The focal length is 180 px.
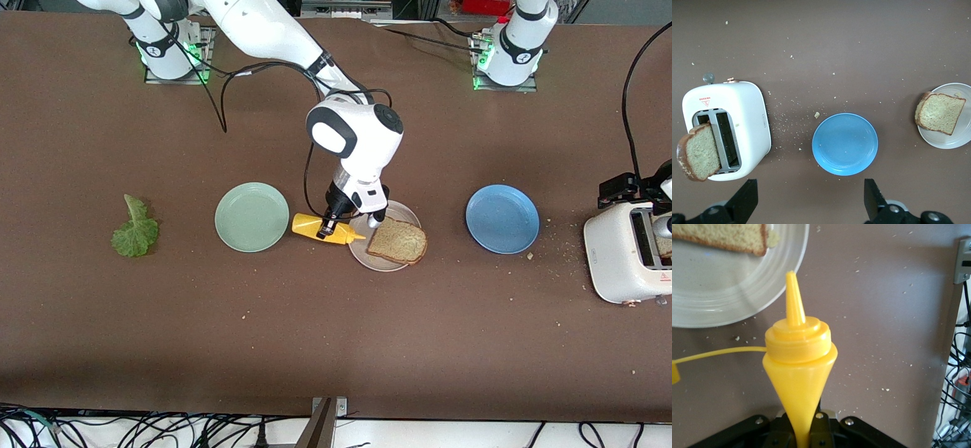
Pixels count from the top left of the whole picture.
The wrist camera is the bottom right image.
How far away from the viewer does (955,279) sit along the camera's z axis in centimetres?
36.5

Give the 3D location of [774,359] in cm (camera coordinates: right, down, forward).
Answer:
(-2.8, 1.3, 10.5)

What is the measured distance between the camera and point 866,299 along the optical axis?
284 mm

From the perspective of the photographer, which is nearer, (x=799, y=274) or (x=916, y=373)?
(x=799, y=274)

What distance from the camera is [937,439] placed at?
2.217 feet

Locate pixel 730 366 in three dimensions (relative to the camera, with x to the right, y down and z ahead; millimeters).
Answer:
(-114, 36, 222)

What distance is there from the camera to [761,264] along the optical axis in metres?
0.19

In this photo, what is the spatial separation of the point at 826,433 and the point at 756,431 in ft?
0.13

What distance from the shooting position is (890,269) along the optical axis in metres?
0.28

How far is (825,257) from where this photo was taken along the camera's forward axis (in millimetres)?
229

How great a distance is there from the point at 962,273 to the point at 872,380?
0.27 metres

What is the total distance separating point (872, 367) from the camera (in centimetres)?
34.8

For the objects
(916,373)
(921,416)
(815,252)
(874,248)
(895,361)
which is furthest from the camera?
(921,416)

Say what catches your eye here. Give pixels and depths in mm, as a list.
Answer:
- plate (728, 298): 189 mm
- slice (723, 235): 156 mm
- bottle (799, 359): 105 mm

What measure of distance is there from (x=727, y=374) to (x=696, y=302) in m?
0.09

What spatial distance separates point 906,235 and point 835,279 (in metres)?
0.14

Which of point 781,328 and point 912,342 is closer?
point 781,328

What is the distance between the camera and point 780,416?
123 mm
